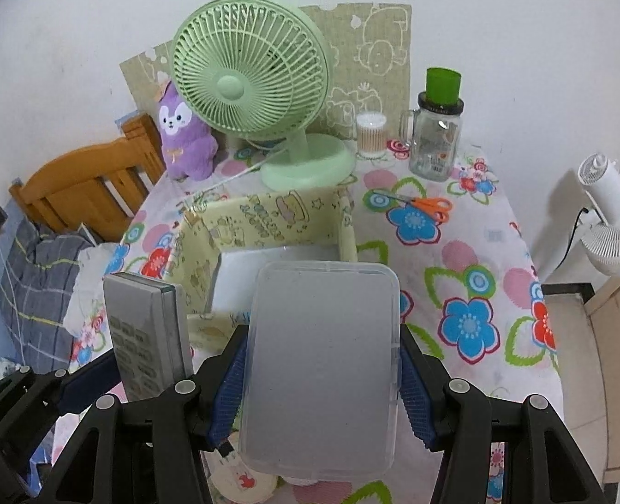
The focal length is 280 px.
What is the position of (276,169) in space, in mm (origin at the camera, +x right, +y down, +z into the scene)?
(-61, -147, 489)

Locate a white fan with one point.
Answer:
(618, 214)

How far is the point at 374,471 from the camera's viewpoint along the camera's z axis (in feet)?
0.24

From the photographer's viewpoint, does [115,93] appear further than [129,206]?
No

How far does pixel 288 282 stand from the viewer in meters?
0.11

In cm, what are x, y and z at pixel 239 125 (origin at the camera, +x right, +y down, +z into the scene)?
(-9.4, -16.6, 33.9)

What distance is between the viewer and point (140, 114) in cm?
52.3

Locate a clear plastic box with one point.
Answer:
(322,357)

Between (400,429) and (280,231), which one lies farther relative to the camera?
(280,231)

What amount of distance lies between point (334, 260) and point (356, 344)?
0.27 metres

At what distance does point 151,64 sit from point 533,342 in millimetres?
809

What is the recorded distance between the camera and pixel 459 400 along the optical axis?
0.06 meters

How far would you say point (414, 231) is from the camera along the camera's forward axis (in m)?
0.38

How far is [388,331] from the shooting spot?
0.317ft

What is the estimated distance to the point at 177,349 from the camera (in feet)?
0.36

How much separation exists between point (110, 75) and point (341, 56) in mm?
517

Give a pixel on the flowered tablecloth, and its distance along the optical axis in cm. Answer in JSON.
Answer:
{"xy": [467, 266], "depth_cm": 33.3}

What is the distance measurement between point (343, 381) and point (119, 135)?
78.5 cm

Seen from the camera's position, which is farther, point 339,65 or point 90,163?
point 90,163

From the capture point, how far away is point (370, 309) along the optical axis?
10.1 cm
